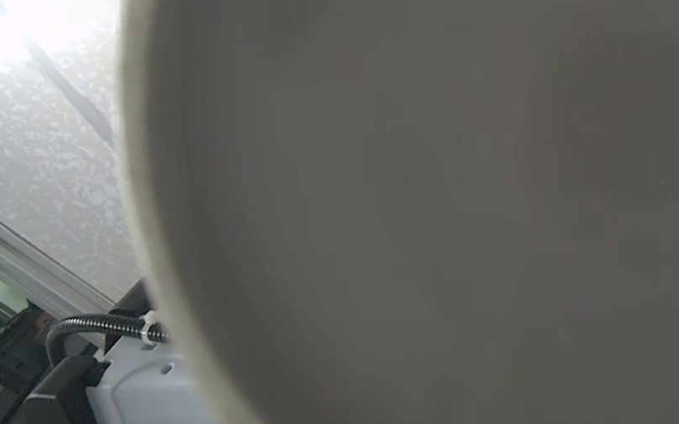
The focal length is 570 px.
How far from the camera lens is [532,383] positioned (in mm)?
89

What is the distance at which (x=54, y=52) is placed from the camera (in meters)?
0.735

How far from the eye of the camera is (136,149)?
76 mm

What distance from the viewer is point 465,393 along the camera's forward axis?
3.56 inches

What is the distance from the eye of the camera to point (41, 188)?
81.1cm

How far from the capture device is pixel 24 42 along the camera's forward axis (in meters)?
0.738
